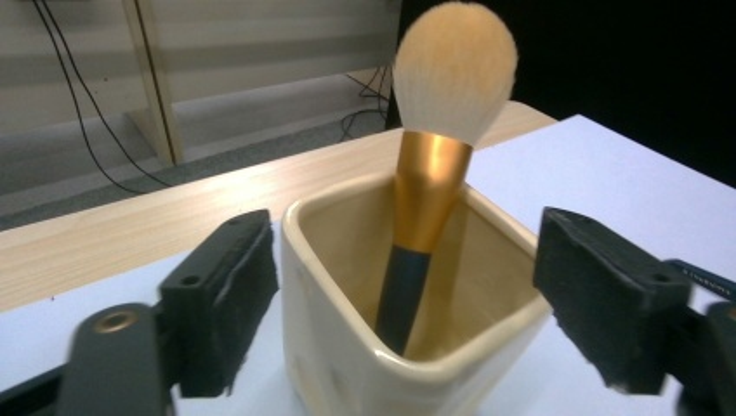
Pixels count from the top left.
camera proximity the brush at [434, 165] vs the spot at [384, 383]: The spot at [384, 383]
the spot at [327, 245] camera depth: 155 mm
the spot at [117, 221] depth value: 289 mm
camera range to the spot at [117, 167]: 1287 mm
